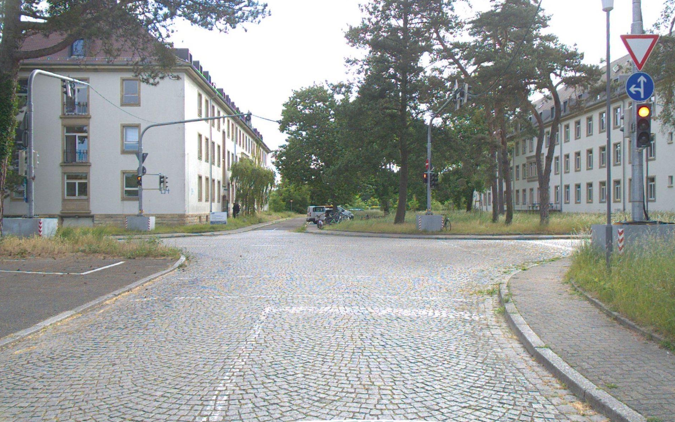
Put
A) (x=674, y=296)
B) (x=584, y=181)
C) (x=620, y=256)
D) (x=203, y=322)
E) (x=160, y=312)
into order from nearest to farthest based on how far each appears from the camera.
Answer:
(x=674, y=296) → (x=203, y=322) → (x=160, y=312) → (x=620, y=256) → (x=584, y=181)

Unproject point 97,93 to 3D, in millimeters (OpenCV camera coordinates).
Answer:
(-18606, -8696, 44578)

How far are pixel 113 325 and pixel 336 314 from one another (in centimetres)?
314

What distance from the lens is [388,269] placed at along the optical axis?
48.0 feet

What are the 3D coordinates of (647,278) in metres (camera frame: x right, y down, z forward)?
(4.29, 0.90, 7.89)

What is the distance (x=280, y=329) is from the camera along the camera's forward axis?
7.37 m

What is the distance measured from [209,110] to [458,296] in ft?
155

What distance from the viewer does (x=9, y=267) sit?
14273 mm

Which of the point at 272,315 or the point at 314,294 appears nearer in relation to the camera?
the point at 272,315

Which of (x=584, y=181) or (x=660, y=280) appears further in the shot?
(x=584, y=181)

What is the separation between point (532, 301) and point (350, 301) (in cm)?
295

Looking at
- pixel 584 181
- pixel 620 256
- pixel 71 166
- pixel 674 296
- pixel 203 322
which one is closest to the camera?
pixel 674 296

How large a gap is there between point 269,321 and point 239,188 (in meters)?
67.6

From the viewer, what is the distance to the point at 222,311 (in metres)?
8.94

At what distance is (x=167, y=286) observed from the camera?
11968mm

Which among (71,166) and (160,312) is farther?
(71,166)

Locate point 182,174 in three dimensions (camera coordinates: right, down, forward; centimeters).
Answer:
(-1213, -274, 4480)

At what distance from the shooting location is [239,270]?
1461 cm

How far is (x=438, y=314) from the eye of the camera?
28.3 ft

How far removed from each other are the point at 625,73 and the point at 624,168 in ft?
150

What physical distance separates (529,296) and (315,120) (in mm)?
47628

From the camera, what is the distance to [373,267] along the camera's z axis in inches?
598

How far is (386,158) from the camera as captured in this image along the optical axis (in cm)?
4149
